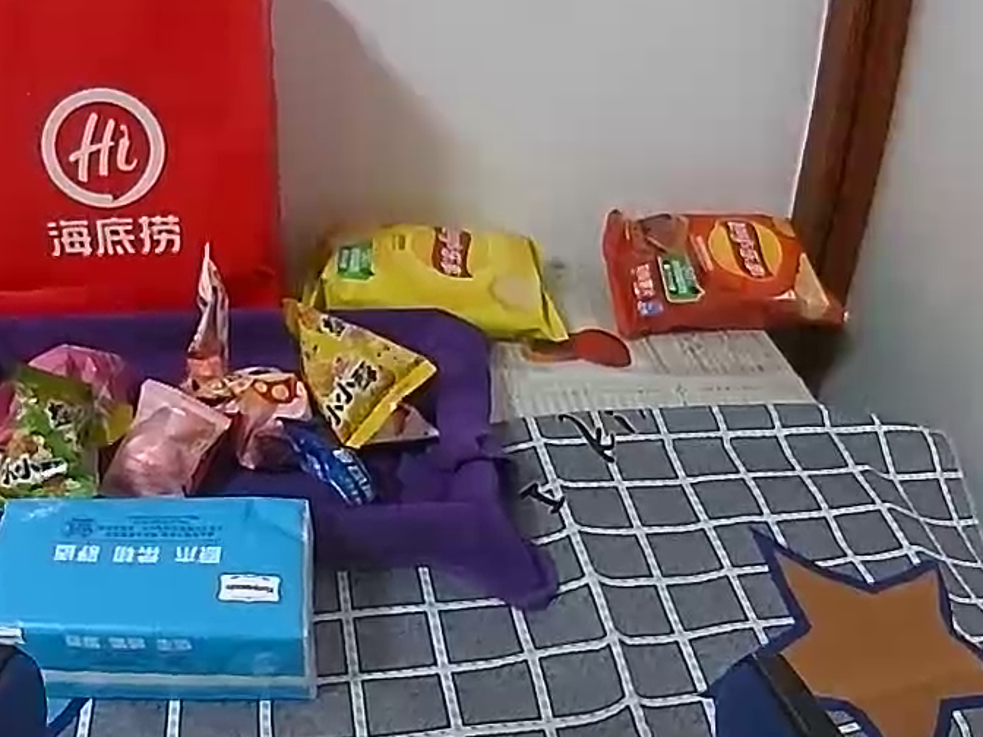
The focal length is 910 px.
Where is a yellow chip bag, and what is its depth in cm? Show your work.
Pixel: (481, 278)
Edge pixels: (330, 254), (549, 294)
Apparent span = sqrt((549 - 330)**2 + (294 - 254)**2) = 223 px
True span ~ 16.3 cm
Depth = focal length * true span / apparent span = 910 * 16.3 / 223 = 66.5 cm
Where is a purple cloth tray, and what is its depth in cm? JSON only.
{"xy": [441, 515], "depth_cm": 45.2}
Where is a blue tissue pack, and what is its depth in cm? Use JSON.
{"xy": [125, 594], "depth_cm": 37.6}
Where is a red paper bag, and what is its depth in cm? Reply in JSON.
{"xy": [100, 92], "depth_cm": 53.1}
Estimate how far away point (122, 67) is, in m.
0.52
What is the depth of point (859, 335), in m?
0.72
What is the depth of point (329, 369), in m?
0.50
